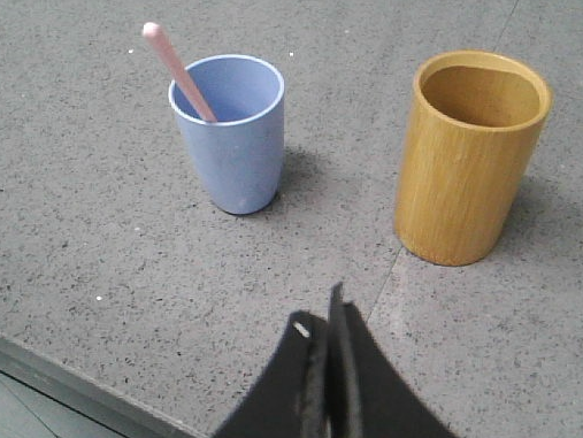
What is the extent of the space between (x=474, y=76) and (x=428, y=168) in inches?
2.96

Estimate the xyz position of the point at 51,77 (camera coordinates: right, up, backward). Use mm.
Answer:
(-242, 143, -581)

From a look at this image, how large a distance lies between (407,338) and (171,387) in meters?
0.154

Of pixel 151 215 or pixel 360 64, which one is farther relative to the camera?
pixel 360 64

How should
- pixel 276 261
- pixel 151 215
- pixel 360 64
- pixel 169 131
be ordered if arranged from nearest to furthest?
pixel 276 261 < pixel 151 215 < pixel 169 131 < pixel 360 64

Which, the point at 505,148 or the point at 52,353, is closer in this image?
the point at 505,148

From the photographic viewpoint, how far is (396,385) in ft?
0.275

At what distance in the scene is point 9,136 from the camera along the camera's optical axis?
524mm

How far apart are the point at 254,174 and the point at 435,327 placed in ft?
0.540

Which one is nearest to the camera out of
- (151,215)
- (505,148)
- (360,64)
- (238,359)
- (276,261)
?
(505,148)

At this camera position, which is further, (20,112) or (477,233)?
(20,112)

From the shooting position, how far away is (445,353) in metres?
0.370

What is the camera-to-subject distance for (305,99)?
54.6 centimetres

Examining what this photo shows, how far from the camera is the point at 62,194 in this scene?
0.475 metres

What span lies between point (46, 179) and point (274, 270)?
218mm

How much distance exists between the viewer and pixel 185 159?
49.7 centimetres

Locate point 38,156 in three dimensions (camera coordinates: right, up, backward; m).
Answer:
(-0.220, 0.055, -0.506)

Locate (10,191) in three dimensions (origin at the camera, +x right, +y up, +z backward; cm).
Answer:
(-23.1, 2.3, -48.0)

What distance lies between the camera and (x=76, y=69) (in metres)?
0.588

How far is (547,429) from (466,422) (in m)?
0.047

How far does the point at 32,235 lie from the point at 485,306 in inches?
13.46

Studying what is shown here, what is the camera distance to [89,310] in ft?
1.319

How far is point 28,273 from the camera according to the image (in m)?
0.426
